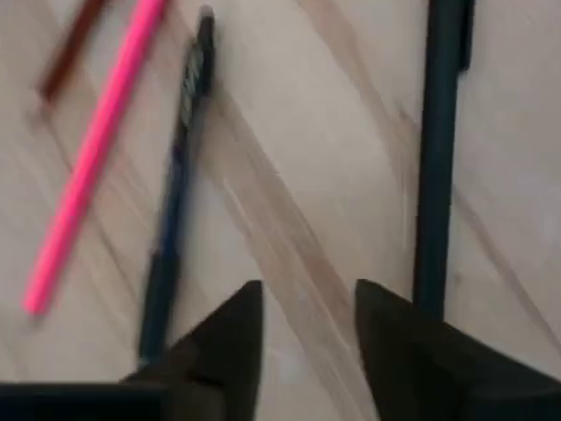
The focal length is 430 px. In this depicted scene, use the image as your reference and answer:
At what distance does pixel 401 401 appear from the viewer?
3.01 inches

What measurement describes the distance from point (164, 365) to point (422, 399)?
0.041 metres

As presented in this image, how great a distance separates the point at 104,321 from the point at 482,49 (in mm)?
155

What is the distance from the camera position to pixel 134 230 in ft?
0.498

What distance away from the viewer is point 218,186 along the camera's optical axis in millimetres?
145

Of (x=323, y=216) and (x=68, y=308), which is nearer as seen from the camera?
(x=323, y=216)

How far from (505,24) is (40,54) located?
0.529ft

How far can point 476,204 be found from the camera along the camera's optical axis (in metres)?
0.127

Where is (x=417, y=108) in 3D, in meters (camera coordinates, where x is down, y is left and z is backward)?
(-0.031, -0.041, -0.131)

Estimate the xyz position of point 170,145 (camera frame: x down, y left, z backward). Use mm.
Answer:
(-23, 39, -149)

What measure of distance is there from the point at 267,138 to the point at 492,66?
0.070 m

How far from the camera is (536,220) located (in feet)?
0.406

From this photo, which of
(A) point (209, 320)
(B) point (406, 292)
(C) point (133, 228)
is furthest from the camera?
(C) point (133, 228)

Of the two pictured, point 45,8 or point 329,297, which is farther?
point 45,8

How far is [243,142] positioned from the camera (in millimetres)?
143

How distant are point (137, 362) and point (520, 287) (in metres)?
0.127

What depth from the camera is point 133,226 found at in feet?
0.498

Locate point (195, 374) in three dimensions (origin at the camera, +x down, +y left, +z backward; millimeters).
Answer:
(23, 12, -59)

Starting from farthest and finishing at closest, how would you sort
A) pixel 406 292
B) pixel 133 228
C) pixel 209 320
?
pixel 133 228
pixel 406 292
pixel 209 320

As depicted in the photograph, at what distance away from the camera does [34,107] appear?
161mm

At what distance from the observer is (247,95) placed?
143 millimetres

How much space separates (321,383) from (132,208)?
89mm
